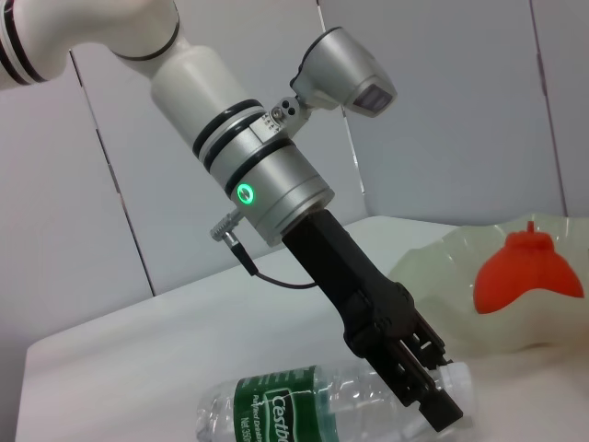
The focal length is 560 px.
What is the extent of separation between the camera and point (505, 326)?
0.410m

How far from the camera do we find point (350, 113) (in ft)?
3.336

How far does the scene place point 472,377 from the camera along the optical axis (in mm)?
429

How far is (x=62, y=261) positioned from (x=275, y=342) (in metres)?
0.420

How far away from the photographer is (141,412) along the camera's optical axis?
52.4cm

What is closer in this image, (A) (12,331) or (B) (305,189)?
(B) (305,189)

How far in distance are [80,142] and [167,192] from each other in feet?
0.491

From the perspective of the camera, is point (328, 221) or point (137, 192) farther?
point (137, 192)

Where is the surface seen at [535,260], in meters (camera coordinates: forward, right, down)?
(0.457, 0.191, 0.031)

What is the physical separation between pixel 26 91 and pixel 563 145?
0.716 meters

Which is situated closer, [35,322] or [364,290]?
[364,290]

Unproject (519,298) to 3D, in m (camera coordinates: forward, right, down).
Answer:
(0.397, 0.155, 0.054)

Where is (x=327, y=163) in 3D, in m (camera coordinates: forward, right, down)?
(1.023, 0.048, -0.108)

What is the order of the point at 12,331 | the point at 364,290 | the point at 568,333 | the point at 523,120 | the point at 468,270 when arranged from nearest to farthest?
the point at 364,290
the point at 568,333
the point at 468,270
the point at 523,120
the point at 12,331

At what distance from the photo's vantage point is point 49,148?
821 mm

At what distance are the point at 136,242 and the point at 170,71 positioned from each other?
0.562 m

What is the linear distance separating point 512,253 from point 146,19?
33.8 cm

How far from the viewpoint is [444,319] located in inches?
17.86

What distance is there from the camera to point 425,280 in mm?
555

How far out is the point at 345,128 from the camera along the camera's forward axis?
103.0 centimetres

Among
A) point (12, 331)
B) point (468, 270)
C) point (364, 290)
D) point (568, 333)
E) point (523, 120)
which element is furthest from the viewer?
point (12, 331)

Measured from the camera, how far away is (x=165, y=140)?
2.920 feet

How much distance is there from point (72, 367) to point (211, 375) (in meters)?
0.228
